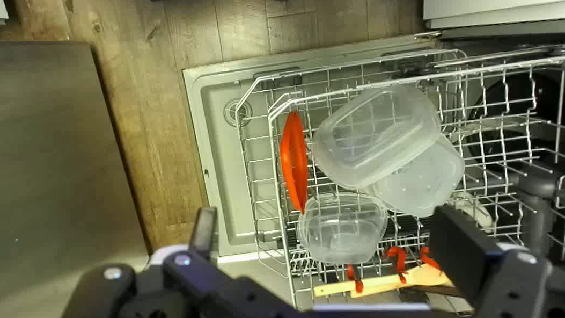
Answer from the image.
The real-world width of the lid at 382,129 is close to 145 mm.
Judging from the image, the lid at 382,129 is about 216 mm long.
The camera is separated from the lid at 382,129 by 691 mm.
